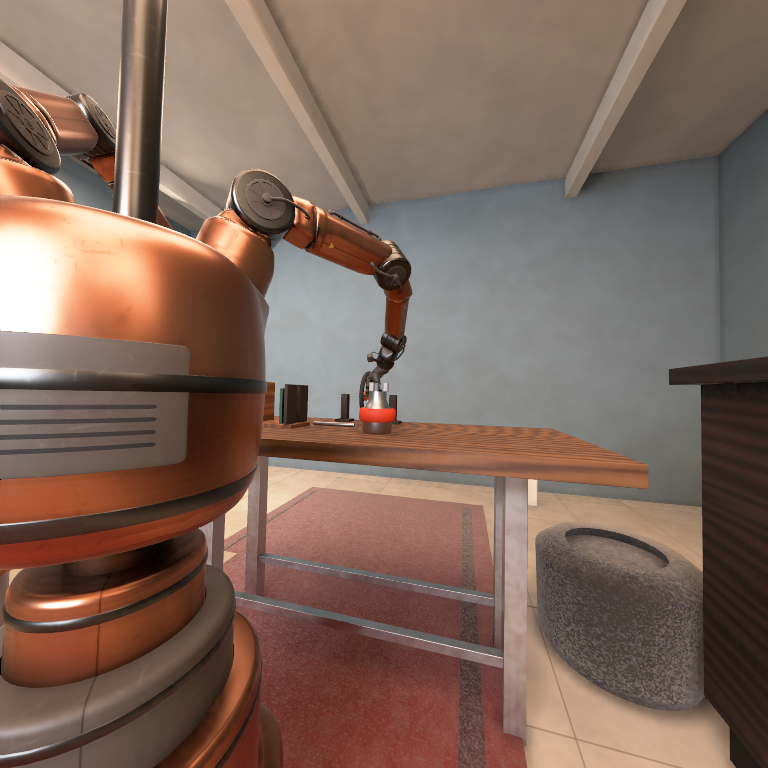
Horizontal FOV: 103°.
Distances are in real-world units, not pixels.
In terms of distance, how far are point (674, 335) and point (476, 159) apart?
8.131 feet

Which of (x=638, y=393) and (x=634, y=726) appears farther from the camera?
(x=638, y=393)

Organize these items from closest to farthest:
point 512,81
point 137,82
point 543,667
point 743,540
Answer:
point 137,82
point 743,540
point 543,667
point 512,81

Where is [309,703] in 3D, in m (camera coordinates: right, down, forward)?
(-0.223, 0.956, 0.909)

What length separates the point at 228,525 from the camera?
2.141m

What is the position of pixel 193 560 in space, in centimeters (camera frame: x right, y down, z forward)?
(-27.9, 25.8, 44.4)

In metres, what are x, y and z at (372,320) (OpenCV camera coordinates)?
(-0.135, -0.747, 3.576)

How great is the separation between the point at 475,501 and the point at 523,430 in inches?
70.42

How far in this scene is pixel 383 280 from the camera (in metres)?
0.760

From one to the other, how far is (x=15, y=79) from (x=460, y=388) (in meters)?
4.100

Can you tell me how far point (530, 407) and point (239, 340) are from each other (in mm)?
3204

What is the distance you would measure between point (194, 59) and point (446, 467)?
311.4cm

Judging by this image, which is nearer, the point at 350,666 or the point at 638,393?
the point at 350,666

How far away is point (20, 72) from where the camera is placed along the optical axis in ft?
6.749

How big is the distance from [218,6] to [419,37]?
1202 mm

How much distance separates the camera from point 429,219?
344.5cm

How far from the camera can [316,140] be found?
244.9cm

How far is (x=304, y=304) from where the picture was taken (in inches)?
150.12

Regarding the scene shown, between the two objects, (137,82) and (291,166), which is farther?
(291,166)

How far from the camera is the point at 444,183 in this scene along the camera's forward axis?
3.231 metres

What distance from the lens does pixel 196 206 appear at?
3.410m

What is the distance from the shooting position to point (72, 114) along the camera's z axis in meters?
0.558

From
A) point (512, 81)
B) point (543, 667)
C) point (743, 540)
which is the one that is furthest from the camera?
point (512, 81)
